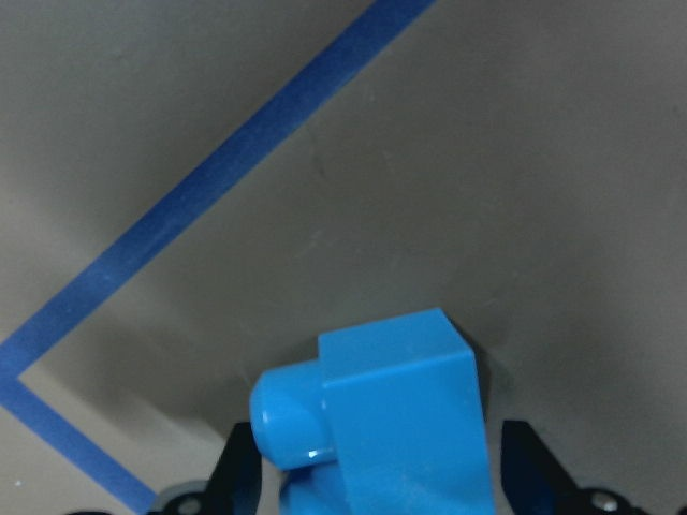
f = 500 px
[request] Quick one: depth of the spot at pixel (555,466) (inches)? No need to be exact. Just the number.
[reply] 5
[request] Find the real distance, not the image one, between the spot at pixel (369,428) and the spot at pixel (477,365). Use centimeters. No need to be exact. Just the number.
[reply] 6
